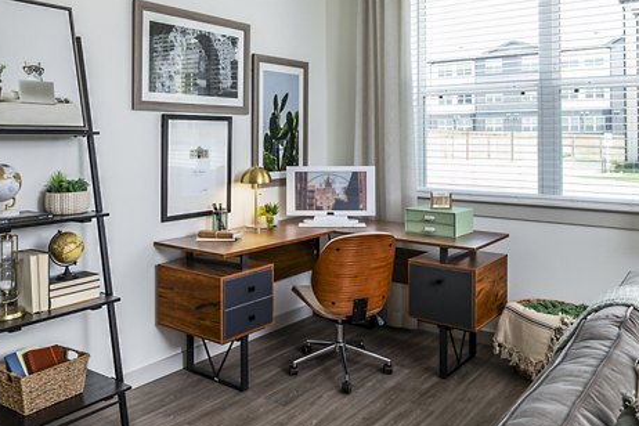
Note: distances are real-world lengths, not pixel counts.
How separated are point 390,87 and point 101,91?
198 cm

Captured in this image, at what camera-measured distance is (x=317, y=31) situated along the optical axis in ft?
14.6

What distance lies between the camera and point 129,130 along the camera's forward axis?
3.12 m

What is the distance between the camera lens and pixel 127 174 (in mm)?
3130

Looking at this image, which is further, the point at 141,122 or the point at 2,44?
the point at 141,122

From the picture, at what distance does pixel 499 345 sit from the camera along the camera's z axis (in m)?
3.45

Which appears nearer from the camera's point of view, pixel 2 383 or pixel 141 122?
pixel 2 383

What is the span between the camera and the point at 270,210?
3772 millimetres

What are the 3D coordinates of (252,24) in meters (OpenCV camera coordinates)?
(-0.44, -1.23, 3.85)

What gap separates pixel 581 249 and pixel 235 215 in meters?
2.11

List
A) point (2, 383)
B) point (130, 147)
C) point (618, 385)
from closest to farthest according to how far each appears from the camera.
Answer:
point (618, 385) → point (2, 383) → point (130, 147)

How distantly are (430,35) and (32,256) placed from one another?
2.98 m

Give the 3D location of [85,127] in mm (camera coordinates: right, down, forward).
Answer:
(-1094, -397, 2753)

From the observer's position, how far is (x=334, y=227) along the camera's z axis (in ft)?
12.5

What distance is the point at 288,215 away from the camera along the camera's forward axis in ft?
13.2

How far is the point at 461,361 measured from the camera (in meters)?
3.54

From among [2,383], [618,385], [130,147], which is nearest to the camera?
[618,385]

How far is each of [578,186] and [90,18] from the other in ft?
9.56

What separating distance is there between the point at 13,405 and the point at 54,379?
0.18 metres

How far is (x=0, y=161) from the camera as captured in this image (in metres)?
2.57

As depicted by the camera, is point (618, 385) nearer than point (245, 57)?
Yes

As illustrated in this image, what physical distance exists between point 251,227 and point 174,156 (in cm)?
73

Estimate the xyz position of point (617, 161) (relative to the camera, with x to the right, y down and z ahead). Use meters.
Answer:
(1.73, -0.30, 3.51)
